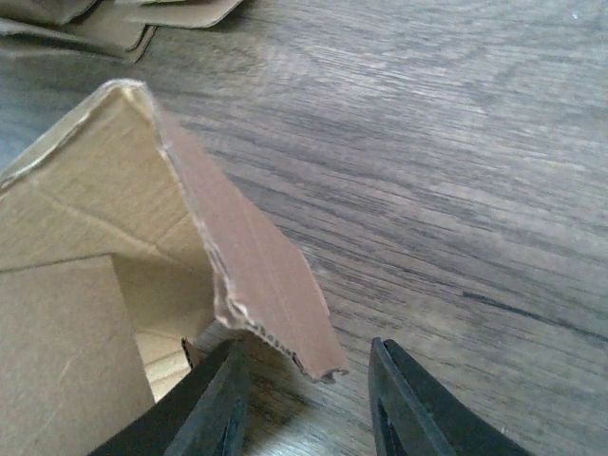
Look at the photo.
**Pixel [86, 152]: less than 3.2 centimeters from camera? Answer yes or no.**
no

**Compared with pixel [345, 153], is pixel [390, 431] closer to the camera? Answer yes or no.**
yes

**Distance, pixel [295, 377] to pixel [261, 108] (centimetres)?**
11.6 centimeters

